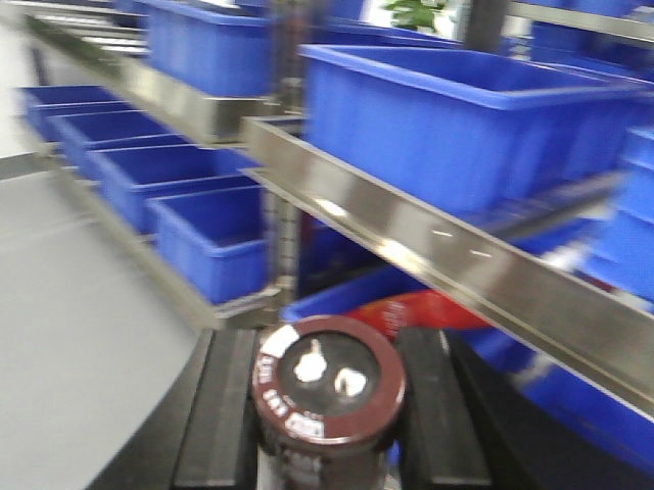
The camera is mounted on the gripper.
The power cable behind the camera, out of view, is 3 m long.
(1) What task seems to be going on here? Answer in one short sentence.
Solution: The gripper seems to be holding a round, dark-topped item near racks of bins, perhaps to pick or stow it.
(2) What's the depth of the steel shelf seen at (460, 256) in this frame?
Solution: About 24.7 in.
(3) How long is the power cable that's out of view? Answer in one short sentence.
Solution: The power cable is 3 m long.
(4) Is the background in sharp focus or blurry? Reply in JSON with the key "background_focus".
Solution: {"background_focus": "blurry"}
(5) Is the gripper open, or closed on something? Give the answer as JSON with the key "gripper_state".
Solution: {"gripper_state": "closed on something"}
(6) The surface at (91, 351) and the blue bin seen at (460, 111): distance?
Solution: About 53.1 in.
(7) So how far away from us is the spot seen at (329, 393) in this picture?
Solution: About 3.9 in.
